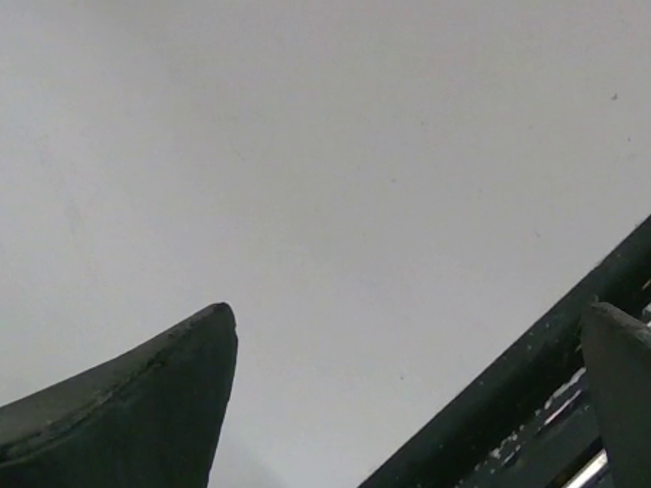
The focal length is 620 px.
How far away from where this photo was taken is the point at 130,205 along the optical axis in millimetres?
373

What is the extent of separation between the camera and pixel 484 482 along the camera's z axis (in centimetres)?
37.0

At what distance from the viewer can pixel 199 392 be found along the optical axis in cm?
12.8

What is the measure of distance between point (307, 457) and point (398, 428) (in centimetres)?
5.7

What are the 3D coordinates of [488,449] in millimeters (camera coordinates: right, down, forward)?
(101, 127, 371)

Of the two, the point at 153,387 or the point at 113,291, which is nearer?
the point at 153,387

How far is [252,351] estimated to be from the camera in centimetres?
37.5

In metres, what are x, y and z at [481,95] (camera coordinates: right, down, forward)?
(0.093, -0.089, 0.359)

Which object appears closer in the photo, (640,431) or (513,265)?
(640,431)

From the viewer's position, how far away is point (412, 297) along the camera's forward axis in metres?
0.368

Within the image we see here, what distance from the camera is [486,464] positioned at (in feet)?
1.215

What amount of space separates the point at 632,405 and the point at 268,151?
287mm

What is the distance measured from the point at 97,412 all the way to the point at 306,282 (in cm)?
28.1

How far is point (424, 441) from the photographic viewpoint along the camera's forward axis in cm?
37.5

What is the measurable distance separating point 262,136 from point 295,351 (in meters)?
0.128

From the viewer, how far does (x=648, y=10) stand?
1.153 feet

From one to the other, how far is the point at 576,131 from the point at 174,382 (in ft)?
1.035

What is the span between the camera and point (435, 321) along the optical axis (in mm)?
369

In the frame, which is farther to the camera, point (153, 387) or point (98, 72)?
point (98, 72)

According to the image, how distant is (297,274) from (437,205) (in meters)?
0.092

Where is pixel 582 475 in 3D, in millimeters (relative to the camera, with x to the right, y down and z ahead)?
(160, 145, 366)
